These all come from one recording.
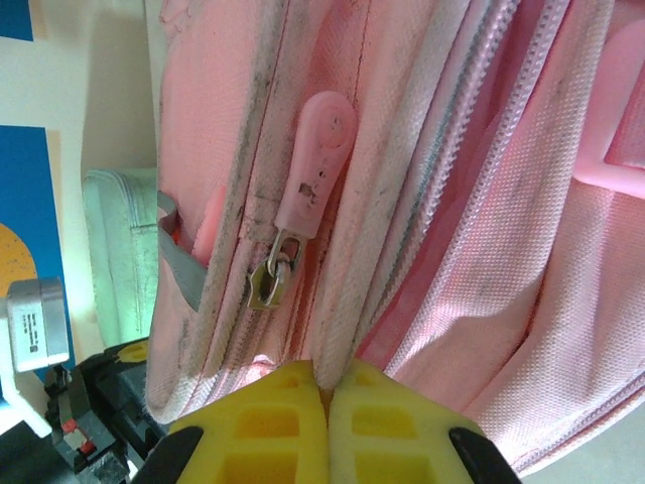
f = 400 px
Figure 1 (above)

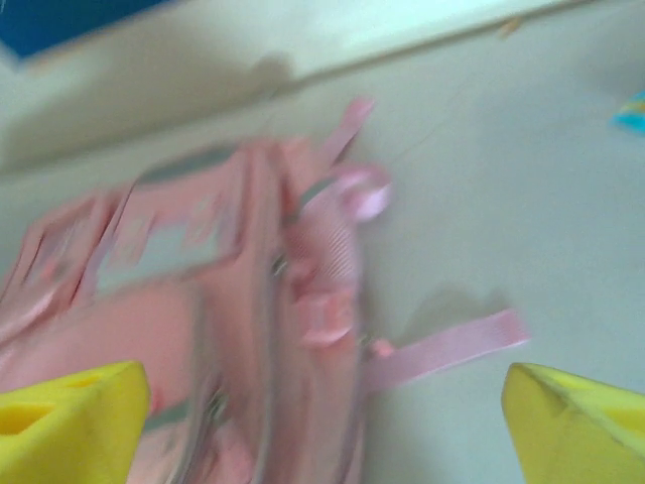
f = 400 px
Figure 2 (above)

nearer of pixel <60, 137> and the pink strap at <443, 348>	the pink strap at <443, 348>
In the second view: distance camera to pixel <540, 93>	0.366 metres
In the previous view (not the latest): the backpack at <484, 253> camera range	0.094 metres
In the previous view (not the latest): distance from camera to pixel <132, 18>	0.582 metres
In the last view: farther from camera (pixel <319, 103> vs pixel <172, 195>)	pixel <319, 103>
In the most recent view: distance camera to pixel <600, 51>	0.365 metres
